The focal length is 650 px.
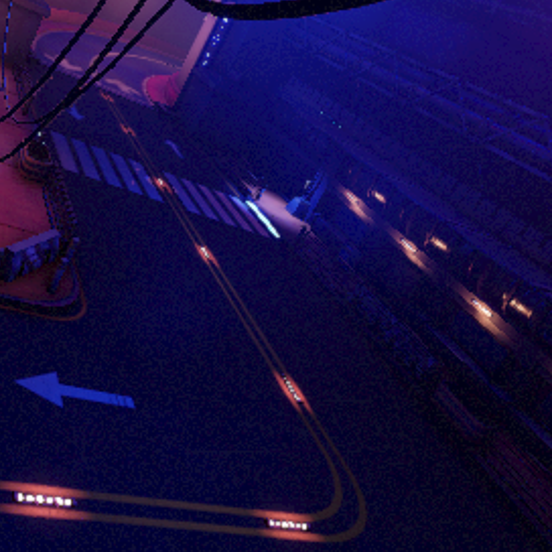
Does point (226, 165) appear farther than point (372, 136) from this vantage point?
Yes

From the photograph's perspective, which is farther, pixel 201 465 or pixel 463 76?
pixel 463 76

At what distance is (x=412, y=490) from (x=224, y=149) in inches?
1188

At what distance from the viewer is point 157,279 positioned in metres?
22.0

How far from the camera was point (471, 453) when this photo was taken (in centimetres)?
2318

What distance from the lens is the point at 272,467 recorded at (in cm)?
1672

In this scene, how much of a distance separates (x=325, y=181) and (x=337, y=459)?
71.4ft

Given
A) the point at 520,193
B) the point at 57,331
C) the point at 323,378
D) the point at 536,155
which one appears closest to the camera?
the point at 57,331

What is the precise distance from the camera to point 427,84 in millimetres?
32600

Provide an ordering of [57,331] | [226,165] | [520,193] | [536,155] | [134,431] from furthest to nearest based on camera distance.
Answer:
1. [226,165]
2. [520,193]
3. [536,155]
4. [57,331]
5. [134,431]

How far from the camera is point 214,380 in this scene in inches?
731

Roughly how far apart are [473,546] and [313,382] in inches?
234

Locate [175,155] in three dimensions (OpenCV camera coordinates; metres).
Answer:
(-6.06, -7.25, 37.47)

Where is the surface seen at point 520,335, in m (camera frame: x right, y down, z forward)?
(8.91, 1.97, 26.88)

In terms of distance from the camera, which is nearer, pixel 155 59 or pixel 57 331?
pixel 57 331

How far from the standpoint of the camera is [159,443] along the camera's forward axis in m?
15.0

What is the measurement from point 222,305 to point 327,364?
4112 millimetres

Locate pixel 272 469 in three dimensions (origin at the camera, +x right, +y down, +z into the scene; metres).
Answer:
(-0.23, 4.50, 16.66)

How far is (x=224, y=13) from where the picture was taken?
17.1ft

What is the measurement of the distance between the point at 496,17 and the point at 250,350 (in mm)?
27230

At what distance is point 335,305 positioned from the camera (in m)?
29.3

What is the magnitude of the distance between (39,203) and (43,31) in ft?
119

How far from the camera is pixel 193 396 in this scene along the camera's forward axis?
17.3 meters
